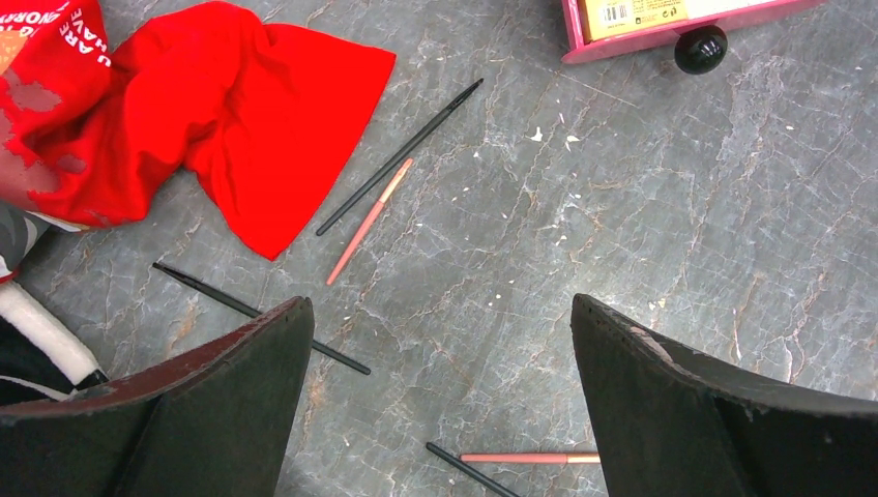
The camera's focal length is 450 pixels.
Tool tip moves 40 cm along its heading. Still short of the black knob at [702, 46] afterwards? no
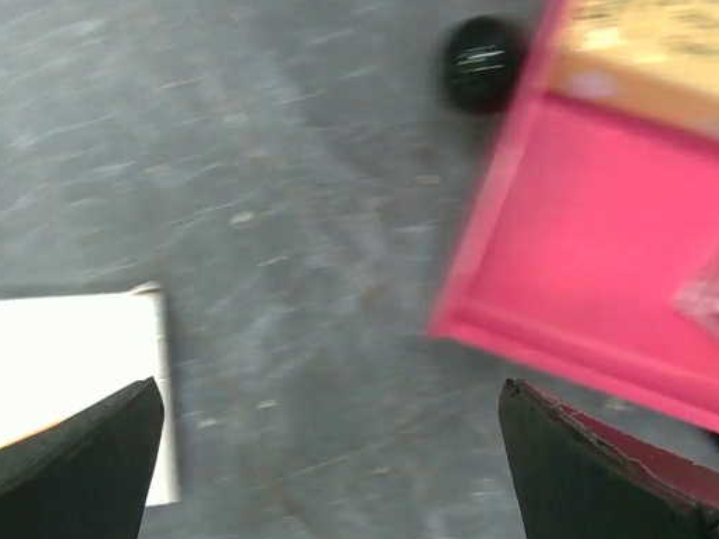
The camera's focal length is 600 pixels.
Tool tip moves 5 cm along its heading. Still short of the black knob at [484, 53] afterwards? yes
